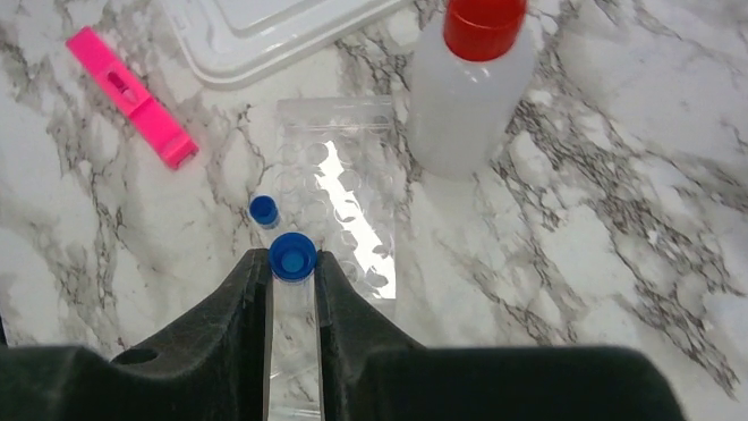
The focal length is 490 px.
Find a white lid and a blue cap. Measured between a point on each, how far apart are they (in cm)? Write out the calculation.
White lid: at (260, 13), depth ≈ 37.4 cm
Blue cap: at (292, 257), depth ≈ 13.5 cm
Difference across the image ≈ 16.1 cm
Depth difference = 37.4 − 13.5 = 23.9 cm
Straight-line distance = √(difference across the image² + depth difference²) = √(16.1² + 23.9²) = 28.8 cm
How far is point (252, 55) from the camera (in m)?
0.360
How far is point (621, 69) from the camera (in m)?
0.333
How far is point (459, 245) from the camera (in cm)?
30.7
